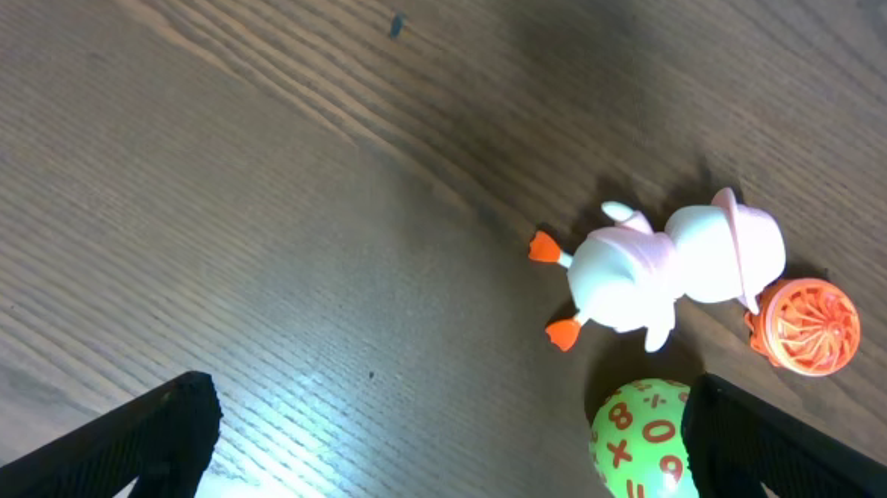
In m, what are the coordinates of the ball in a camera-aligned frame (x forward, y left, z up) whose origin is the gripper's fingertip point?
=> (0.122, -0.089, -0.067)
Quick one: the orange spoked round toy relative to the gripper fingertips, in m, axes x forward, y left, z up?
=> (0.166, -0.195, -0.019)
